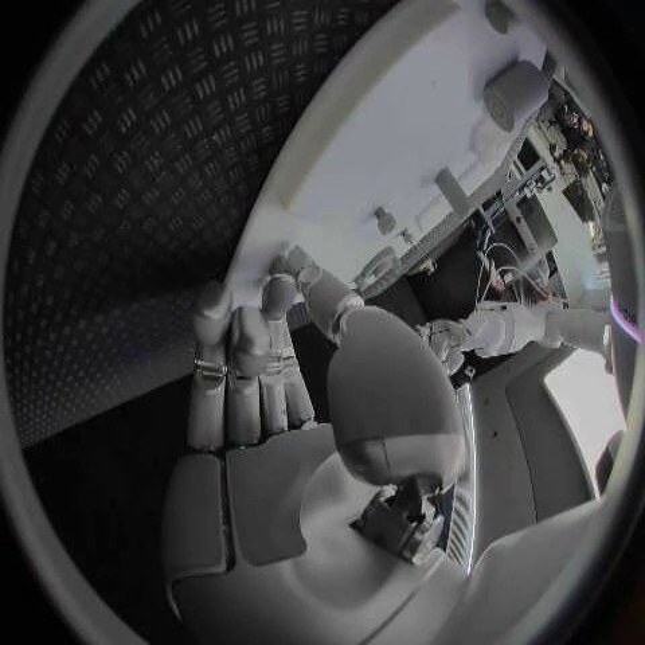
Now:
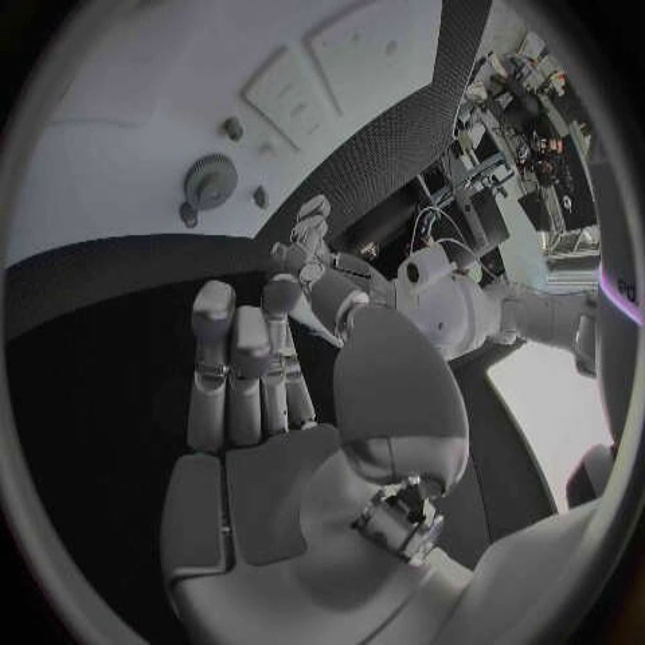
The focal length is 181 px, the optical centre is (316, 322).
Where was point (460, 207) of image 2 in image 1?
[512, 220]
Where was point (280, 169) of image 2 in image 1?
[407, 244]
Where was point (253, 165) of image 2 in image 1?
[398, 246]
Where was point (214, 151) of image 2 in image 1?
[389, 244]
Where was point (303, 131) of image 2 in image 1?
[429, 223]
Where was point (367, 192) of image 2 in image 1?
[442, 234]
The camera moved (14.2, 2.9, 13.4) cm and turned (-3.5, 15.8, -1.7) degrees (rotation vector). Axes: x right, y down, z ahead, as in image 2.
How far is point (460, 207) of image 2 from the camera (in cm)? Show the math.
Match in image 1: (512, 220)
Lens distortion: too large to triangulate
Depth by eye ≈ 85.6 cm
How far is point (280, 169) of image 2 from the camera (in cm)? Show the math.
Match in image 1: (407, 244)
Lens distortion: too large to triangulate
Depth by eye ≈ 21.5 cm
